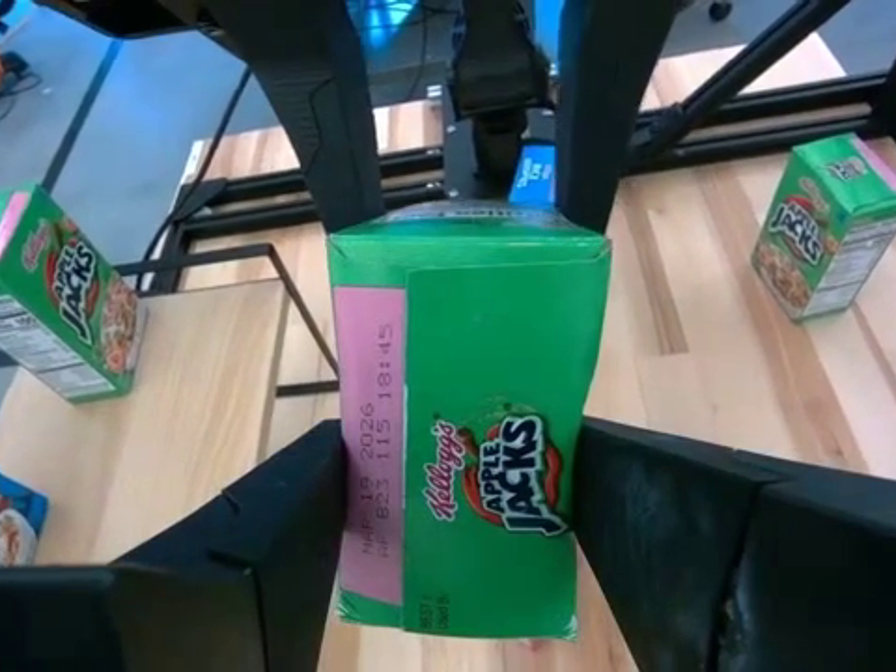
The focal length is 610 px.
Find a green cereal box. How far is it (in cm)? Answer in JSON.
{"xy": [23, 279], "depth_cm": 31.7}
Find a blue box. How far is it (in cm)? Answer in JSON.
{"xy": [532, 189], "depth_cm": 45.9}
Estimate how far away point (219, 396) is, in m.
0.38
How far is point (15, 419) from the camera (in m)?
0.40
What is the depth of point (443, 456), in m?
0.10
